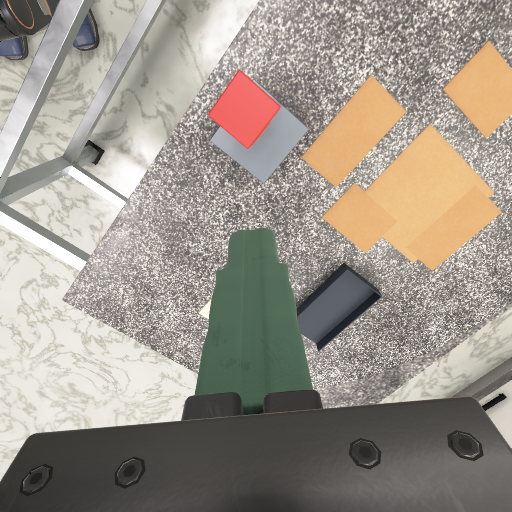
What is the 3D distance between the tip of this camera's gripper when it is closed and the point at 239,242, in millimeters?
19

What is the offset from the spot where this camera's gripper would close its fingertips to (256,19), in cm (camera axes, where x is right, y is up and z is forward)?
(0.2, 39.8, 41.4)

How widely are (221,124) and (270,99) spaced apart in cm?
6.2

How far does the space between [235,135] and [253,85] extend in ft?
0.184

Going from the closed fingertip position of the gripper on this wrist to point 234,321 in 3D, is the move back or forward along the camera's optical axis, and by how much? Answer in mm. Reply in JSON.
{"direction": "back", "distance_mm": 67}

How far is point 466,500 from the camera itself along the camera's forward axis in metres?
0.046

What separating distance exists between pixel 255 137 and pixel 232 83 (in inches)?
2.42

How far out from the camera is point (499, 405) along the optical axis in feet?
6.060

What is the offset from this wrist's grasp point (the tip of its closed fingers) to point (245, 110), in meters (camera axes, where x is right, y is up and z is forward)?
(-0.011, 0.158, 0.216)

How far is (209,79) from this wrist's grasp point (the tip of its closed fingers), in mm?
560

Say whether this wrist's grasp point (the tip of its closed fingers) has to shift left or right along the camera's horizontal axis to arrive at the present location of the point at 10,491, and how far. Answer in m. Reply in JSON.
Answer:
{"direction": "left", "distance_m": 0.037}

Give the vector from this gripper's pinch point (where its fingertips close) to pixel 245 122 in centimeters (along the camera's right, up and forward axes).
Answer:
(-1.1, 14.7, 22.1)

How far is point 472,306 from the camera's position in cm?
86.5

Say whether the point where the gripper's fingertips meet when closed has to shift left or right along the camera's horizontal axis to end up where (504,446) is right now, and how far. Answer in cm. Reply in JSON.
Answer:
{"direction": "right", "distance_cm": 3.9}

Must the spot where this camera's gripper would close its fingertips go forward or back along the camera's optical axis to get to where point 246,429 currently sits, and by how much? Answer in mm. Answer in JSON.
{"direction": "back", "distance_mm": 110}

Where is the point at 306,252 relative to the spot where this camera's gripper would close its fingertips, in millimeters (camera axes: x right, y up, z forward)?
(118, 3, 619)

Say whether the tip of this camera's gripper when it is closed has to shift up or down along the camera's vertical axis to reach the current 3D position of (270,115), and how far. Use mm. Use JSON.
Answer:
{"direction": "up", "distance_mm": 153}

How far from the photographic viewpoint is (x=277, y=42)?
59.8cm

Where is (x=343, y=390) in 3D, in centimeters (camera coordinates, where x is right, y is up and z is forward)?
(25.6, -39.4, 99.6)

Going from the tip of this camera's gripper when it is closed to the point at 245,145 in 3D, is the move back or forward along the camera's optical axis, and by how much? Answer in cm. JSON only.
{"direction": "forward", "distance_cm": 23.1}
